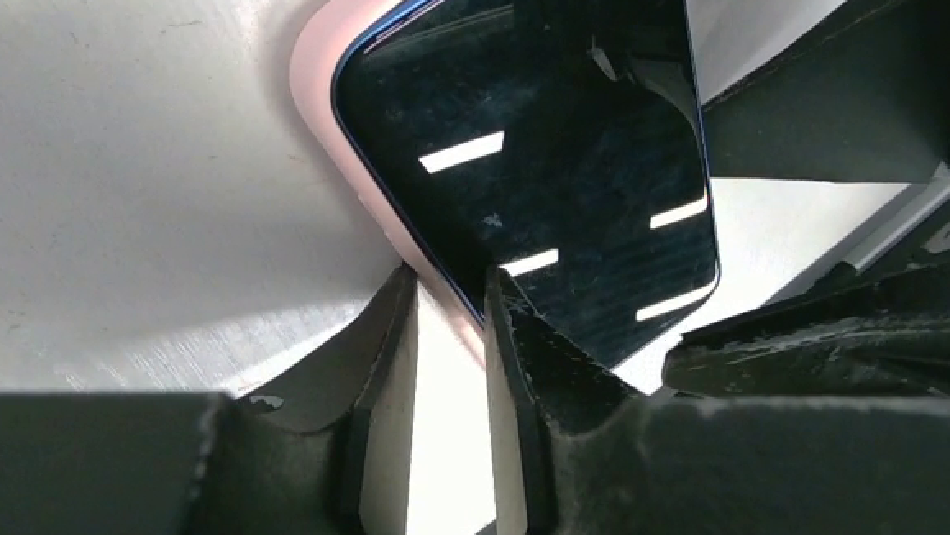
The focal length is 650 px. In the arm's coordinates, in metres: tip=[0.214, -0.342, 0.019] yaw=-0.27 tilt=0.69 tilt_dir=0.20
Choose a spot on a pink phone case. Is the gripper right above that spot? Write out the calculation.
Pink phone case: pixel (358, 7)
Where the gripper would land: (450, 279)
Offset right in the picture ≈ -0.019 m
Offset up in the picture ≈ 0.067 m
Picture right, in the arm's axes = (cos(yaw), sin(yaw)) = (cos(-0.27), sin(-0.27)) = (0.964, -0.267)
Picture up, in the arm's axes = (-sin(yaw), cos(yaw)) = (0.267, 0.964)
Move = offset right × picture right + offset up × picture up = -0.019 × (0.964, -0.267) + 0.067 × (0.267, 0.964) = (0.000, 0.070) m
New position = tip + move = (0.214, -0.342) + (0.000, 0.070) = (0.214, -0.272) m
Distance to move = √(0.000² + 0.070²) = 0.070 m
Lined up (within 0.02 m)? 0.070 ≥ 0.02, so no
